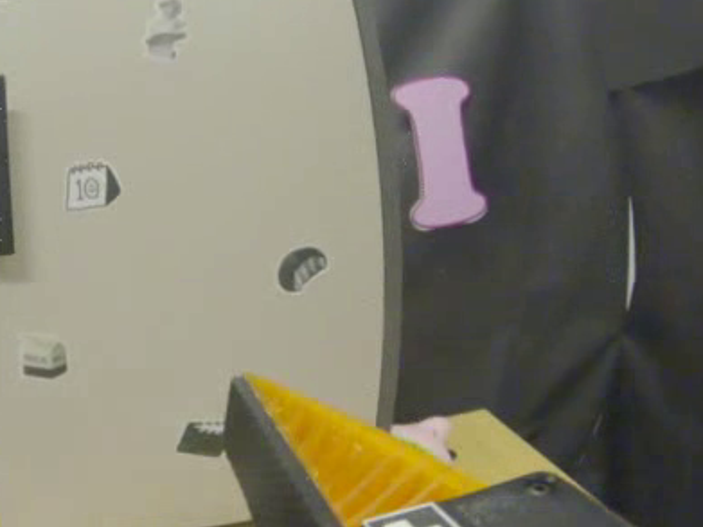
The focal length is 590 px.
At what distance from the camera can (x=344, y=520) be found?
4.05 inches

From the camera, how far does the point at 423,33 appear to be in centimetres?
109.6

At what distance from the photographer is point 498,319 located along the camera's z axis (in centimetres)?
119.6

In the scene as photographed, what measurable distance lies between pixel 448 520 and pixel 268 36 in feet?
1.351

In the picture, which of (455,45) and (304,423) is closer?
(304,423)

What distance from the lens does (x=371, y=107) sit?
0.472m

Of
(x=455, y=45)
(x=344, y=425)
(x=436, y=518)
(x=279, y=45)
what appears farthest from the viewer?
(x=455, y=45)

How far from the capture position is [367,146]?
1.546ft

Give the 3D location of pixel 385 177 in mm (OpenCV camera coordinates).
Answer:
(30, -78, 484)

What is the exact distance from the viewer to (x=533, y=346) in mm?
1223

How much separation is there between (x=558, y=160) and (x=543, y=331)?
0.388 m

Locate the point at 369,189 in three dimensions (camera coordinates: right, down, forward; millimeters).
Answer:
(15, -65, 474)

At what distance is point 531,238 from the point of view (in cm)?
118.6

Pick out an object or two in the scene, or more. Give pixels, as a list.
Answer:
- shoe cabinet door [169, 171]

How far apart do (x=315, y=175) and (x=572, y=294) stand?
95.3 centimetres

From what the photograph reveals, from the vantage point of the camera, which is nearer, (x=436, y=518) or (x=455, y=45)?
(x=436, y=518)

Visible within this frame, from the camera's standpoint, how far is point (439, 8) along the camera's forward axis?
1.097 metres

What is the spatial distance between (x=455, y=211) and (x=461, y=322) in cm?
24.5
